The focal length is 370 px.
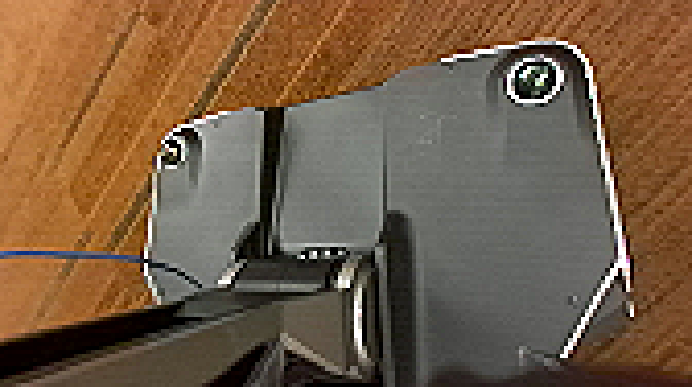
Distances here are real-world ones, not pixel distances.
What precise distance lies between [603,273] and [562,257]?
0.036 metres

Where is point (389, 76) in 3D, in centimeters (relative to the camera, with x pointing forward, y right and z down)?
(74.4, 8.9, -23.4)

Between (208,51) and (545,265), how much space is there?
90.9 centimetres

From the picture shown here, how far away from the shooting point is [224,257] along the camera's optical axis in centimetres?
53.3

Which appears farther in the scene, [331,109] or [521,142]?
[331,109]

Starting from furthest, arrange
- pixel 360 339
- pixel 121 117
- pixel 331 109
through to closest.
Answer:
pixel 121 117
pixel 331 109
pixel 360 339

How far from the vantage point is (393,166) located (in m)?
0.439

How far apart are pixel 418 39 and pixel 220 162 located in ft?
1.473

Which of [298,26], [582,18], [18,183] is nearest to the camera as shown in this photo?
[582,18]

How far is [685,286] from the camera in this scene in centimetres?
53.9

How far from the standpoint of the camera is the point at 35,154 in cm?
122.5

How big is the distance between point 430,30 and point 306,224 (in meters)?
0.467

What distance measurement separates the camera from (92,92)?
1.126m

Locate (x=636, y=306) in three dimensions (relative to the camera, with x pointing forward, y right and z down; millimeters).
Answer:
(559, 439, 172)

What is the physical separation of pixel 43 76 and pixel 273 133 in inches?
45.99

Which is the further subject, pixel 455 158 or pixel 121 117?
pixel 121 117

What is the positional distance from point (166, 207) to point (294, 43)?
1.531 feet

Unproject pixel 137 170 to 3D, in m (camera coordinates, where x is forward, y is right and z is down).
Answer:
(1.018, -0.566, -0.061)

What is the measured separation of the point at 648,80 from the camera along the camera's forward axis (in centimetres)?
57.8

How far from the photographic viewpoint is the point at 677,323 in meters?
0.539

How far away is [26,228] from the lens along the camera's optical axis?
1.212 meters

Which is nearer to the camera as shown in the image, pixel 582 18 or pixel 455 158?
pixel 455 158

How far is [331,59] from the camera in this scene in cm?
79.6
